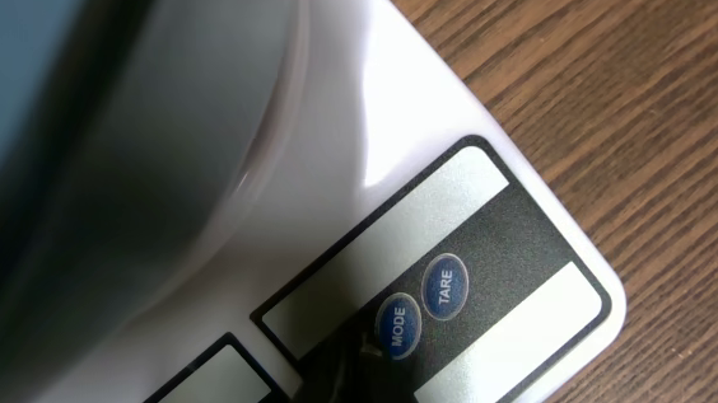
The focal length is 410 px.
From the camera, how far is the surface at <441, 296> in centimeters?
9.6 cm

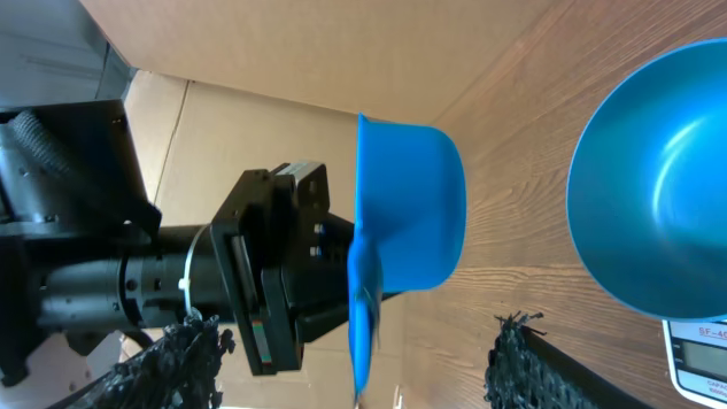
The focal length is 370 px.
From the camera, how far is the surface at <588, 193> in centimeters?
30.9 cm

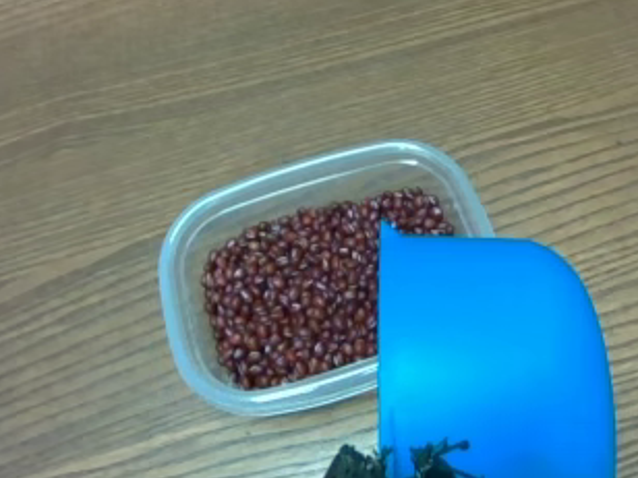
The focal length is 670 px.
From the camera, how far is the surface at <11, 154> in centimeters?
46.7 cm

